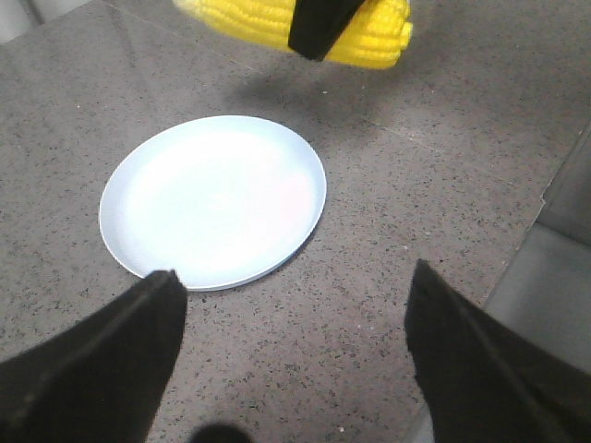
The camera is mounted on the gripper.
Q: Where in the image do you see the held corn, and how far from the camera (in inches)?
A: (250, 20), 13.0 in
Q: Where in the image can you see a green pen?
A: I'd need a view that shows the green pen, and this one doesn't.
Q: What is the depth value of point (382, 281)? Tell me briefly.
A: The depth at point (382, 281) is 12.9 in.
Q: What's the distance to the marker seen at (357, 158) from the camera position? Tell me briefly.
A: There isn't a marker in this view.
Q: Give a pixel on a plate, and its distance along the optical axis in inches.
A: (213, 197), 15.2 in
